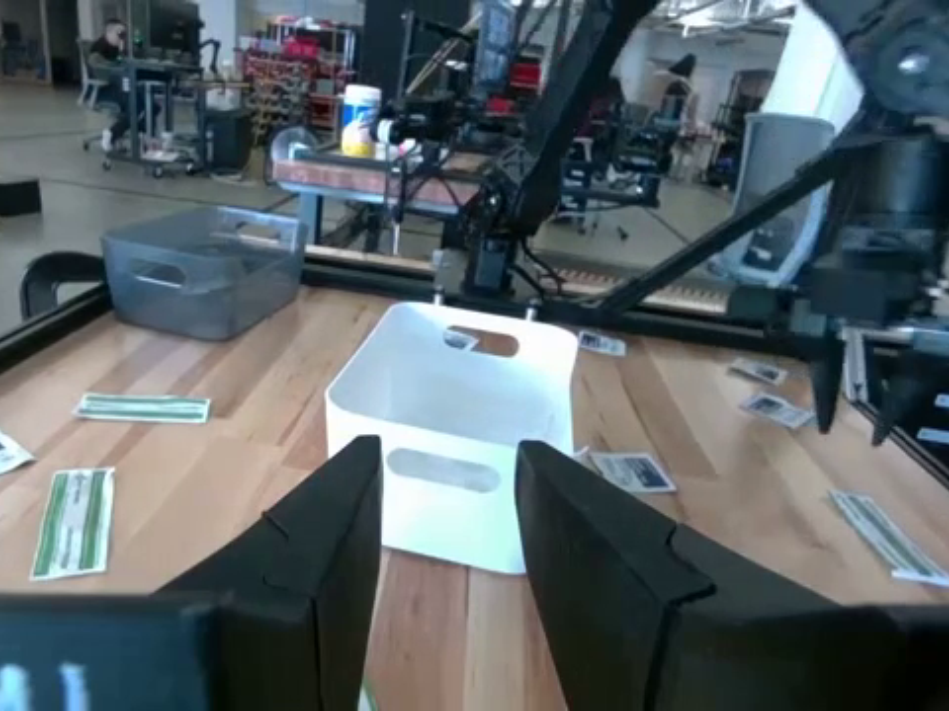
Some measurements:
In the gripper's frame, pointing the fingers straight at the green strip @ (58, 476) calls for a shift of 21.8 centimeters left and 13.9 centimeters down.
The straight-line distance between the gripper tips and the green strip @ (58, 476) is 35.1 centimeters.
